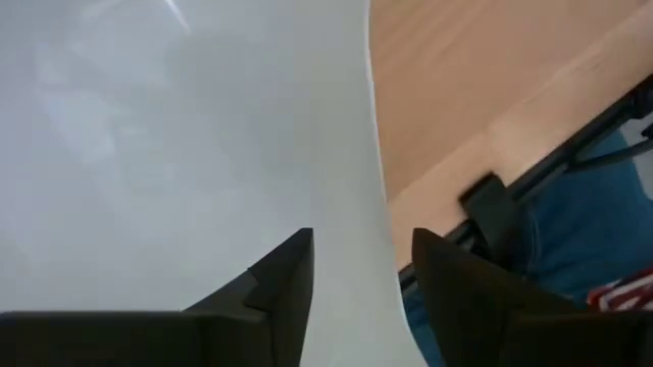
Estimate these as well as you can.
Do you think the spot at pixel (41, 286) or the spot at pixel (493, 46) is closer to the camera?

the spot at pixel (41, 286)

i need the depth for the spot at pixel (371, 129)
Round it.

approximately 17 centimeters

I want the depth gap: how far behind the spot at pixel (209, 299) is the spot at pixel (109, 147)? Round it.

approximately 7 centimeters

